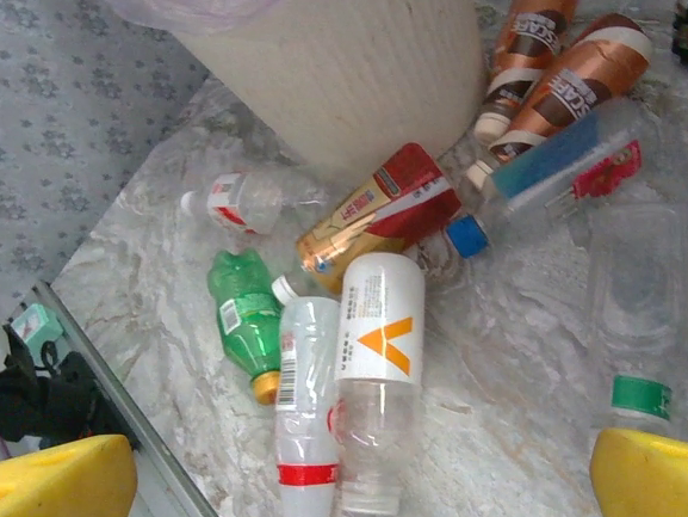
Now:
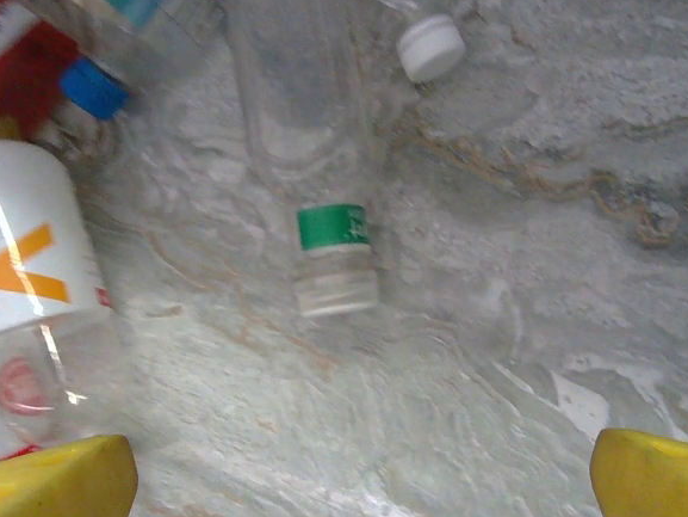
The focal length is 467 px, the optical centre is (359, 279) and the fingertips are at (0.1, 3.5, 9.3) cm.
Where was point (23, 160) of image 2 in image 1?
[408, 272]
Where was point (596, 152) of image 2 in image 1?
out of view
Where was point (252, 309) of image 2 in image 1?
[531, 434]
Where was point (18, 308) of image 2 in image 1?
[375, 367]
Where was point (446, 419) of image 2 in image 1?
out of view
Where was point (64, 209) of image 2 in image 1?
[421, 310]
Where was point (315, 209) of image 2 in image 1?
[631, 378]
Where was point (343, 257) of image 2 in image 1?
[646, 424]
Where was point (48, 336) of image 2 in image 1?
[383, 392]
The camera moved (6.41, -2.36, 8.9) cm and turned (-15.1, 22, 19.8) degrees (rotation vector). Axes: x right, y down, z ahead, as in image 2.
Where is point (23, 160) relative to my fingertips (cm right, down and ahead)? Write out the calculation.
In image 1: (408, 272)
Lens distortion: small
Without the rotation = (408, 272) rotated by (15.1, -22, -19.8) degrees = (197, 159)
Parallax in x = 197 - 23 = 174 px
Pixels from centre = 197 - 359 = -162 px
Depth = (focal length · move right - pixels from centre · move ahead) / parallax = (467 · 6.41 - (-162) · 8.9) / 174 = (2993.47 - (-1441.8)) / 174 = 4435.27 / 174 = 25.5 cm
Right of the camera ≈ -18.6 cm
Down from the camera ≈ -6.6 cm
Offset = (right, down, depth) - fingertips = (-18.6, -6.6, 25.5) - (0.1, 3.5, 9.3) = (-18.7, -10.1, 16.2) cm
Would closing now pinch that exact spot? no
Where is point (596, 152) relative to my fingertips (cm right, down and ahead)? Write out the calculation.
In image 1: out of view, so can't triangulate
Estimated depth ≈ 23.7 cm
Right of the camera ≈ 12.2 cm
Down from the camera ≈ -6.5 cm
Offset = (right, down, depth) - fingertips = (12.2, -6.5, 23.7) - (0.1, 3.5, 9.3) = (12.1, -10.0, 14.4) cm
Would closing now pinch that exact spot? no
